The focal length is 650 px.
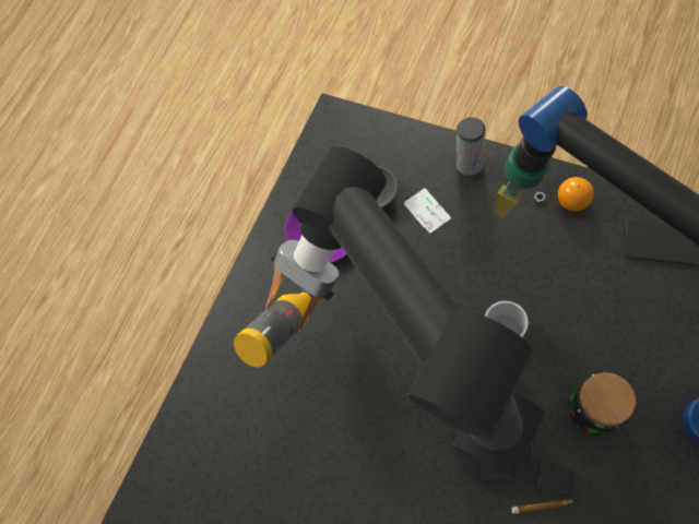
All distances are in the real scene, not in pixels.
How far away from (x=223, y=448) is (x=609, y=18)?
83.76 inches

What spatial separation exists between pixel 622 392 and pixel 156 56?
232.9 centimetres

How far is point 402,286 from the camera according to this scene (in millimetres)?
738

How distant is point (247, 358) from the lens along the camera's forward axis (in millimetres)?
1024

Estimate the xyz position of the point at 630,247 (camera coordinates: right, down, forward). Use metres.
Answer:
(0.516, -0.027, 1.185)

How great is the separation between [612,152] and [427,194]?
54.5 cm

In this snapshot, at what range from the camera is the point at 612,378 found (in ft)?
3.300

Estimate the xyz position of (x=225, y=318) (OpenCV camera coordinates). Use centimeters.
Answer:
(-24.3, 11.0, 126.5)

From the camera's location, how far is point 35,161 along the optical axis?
257.2 centimetres

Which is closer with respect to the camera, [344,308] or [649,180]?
[649,180]

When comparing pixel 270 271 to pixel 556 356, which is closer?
pixel 556 356

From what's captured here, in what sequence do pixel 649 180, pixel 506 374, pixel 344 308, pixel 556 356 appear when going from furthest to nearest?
pixel 344 308 → pixel 556 356 → pixel 649 180 → pixel 506 374

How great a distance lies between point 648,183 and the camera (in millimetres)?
745

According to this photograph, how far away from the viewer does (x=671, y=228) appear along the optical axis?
3.892 feet

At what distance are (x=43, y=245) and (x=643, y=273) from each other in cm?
209.7

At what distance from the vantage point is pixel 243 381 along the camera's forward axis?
1.212 m

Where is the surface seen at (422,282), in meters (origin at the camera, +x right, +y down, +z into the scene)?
(0.083, 0.023, 0.737)

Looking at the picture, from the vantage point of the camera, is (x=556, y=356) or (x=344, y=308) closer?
(x=556, y=356)

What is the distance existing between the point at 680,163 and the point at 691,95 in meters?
0.275

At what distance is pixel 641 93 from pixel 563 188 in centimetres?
132.1

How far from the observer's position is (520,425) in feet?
2.822

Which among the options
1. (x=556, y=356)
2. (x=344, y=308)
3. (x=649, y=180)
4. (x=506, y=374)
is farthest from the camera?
(x=344, y=308)

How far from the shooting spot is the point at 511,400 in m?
0.751
